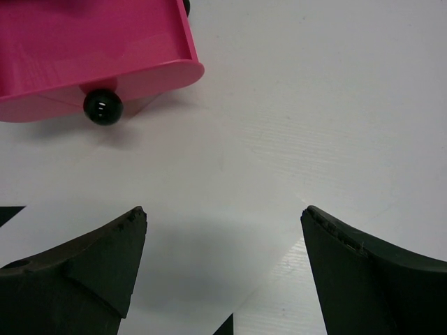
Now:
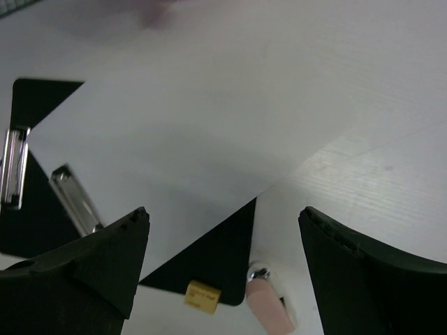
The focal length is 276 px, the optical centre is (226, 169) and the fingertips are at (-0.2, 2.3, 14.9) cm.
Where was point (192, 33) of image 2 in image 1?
[147, 150]
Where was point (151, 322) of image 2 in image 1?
out of view
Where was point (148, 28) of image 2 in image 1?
[101, 146]
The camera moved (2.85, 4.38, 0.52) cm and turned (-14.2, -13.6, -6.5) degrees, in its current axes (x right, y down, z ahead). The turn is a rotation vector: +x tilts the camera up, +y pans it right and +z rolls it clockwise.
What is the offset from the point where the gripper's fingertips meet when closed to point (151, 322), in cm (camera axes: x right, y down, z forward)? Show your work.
Match in image 1: out of view, so can't triangulate
Depth ≈ 28.9 cm
Right of the camera ≈ -8.0 cm
Down from the camera ≈ 16.3 cm
Offset = (right, down, depth) - fingertips = (-8.0, 16.3, 28.9) - (-0.2, 2.3, 14.9) = (-7.8, 14.0, 14.0) cm
Between the fingers? no
